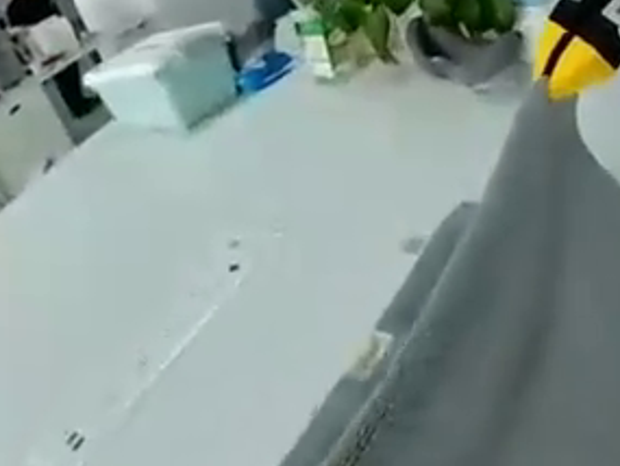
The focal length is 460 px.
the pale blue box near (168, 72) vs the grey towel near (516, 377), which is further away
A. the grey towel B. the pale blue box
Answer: B
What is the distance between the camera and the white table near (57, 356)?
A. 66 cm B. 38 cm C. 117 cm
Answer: B
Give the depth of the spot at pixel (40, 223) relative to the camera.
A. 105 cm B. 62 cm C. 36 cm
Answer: B
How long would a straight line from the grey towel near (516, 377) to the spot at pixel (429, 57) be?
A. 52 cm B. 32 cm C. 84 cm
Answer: A
